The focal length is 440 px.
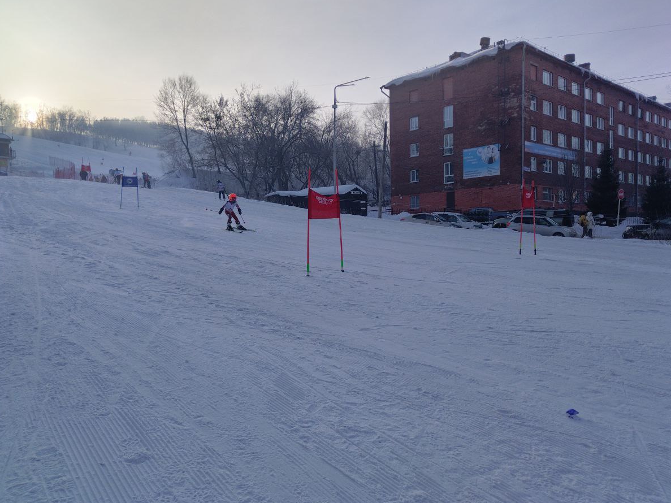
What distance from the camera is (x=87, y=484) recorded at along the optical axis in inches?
118

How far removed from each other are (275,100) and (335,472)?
55.4 meters

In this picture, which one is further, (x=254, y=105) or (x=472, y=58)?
(x=254, y=105)

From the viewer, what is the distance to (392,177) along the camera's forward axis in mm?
52150

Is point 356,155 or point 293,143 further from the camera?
point 356,155

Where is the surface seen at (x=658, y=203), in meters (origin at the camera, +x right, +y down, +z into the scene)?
(28.78, -4.26, 39.72)

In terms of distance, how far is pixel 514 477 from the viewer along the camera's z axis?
3.10m

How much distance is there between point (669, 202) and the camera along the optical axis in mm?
38560

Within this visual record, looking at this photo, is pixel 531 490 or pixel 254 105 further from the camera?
pixel 254 105

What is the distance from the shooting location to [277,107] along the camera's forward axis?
5397 centimetres

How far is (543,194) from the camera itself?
140 feet

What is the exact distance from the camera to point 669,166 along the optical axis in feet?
221

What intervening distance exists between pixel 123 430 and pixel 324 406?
170 centimetres

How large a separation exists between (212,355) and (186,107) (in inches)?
2452

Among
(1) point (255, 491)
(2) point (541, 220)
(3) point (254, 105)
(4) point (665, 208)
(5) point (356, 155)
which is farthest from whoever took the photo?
(5) point (356, 155)

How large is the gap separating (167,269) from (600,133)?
55776 millimetres

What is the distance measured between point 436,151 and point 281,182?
66.3 ft

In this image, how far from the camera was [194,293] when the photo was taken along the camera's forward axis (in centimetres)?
790

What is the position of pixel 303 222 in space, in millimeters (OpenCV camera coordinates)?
(-1732, -1533, 23658)

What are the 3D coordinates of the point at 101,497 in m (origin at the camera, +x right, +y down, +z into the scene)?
(-1.54, 1.62, 2.87)

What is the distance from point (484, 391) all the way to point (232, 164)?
58138 mm

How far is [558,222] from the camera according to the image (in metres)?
27.9

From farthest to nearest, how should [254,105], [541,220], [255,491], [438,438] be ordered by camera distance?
[254,105]
[541,220]
[438,438]
[255,491]
